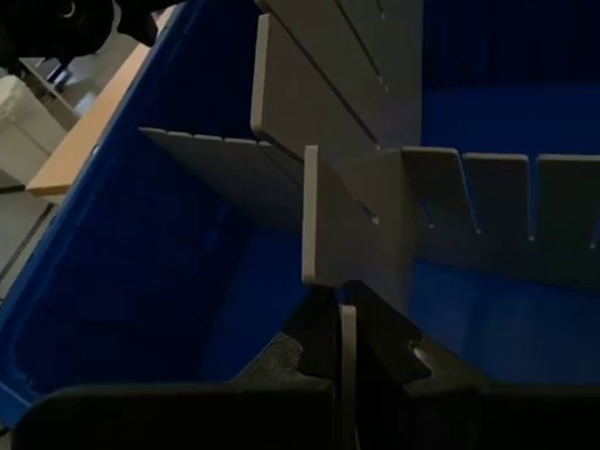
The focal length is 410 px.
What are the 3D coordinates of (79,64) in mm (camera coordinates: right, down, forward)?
(-1872, -1363, 3444)

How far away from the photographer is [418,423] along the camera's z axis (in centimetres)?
5.4

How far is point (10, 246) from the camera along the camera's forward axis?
227.4 centimetres

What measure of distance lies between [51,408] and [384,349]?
5.0cm

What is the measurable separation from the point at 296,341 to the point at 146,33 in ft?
0.992

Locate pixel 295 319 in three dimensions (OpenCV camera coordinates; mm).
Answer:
(-1, 19, 80)

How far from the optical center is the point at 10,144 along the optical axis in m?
2.082

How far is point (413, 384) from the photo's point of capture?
0.188ft

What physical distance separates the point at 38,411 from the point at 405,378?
0.046 meters

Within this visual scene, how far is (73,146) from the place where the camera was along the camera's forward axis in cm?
83.6

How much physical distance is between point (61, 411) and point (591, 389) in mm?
47

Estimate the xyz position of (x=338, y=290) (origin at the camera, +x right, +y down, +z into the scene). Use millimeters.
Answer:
(10, 17, 104)

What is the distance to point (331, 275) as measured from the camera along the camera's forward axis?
0.105 meters

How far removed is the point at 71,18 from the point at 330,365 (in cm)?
27.2

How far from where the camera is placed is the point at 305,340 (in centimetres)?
7.0

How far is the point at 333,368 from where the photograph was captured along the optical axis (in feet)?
0.208

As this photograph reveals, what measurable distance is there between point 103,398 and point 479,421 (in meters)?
0.035

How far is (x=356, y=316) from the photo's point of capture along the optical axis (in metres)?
0.083
